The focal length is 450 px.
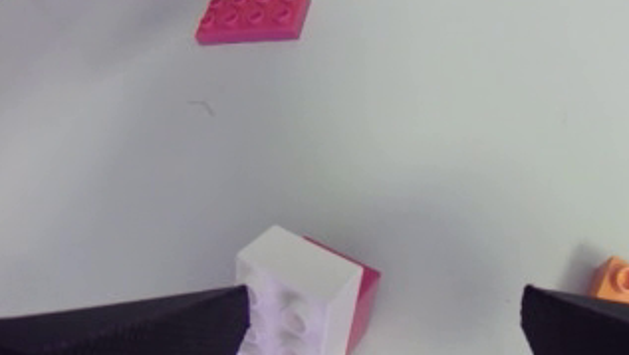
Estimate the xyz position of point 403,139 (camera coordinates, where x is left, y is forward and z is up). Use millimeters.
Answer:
(-39, 194, 17)

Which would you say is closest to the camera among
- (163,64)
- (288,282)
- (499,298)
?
(288,282)

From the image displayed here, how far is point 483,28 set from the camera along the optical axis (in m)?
0.210

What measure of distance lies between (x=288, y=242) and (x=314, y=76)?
0.116m

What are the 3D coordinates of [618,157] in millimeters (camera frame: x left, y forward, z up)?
(-130, 163, 9)

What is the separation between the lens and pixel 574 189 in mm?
164

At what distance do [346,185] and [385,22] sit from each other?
0.095 metres

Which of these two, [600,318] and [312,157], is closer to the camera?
[600,318]

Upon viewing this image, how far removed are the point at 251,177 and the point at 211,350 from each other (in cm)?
11.6

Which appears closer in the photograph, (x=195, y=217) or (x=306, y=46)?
(x=195, y=217)

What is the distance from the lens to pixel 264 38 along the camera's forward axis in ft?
0.790

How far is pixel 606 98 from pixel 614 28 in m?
0.050

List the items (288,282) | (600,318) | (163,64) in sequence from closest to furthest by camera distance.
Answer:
1. (600,318)
2. (288,282)
3. (163,64)

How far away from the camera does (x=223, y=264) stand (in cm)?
19.2

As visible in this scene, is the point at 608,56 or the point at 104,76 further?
the point at 104,76

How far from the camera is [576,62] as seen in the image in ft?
0.617

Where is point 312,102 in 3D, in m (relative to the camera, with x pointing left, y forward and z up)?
(0.001, 0.216, 0.036)

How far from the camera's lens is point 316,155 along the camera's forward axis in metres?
0.202

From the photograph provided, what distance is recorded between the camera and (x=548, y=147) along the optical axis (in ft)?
0.572

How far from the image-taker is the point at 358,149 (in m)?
0.198

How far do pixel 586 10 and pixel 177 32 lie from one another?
24.2 centimetres

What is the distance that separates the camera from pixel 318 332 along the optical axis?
4.66 inches

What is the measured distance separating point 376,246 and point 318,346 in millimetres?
64
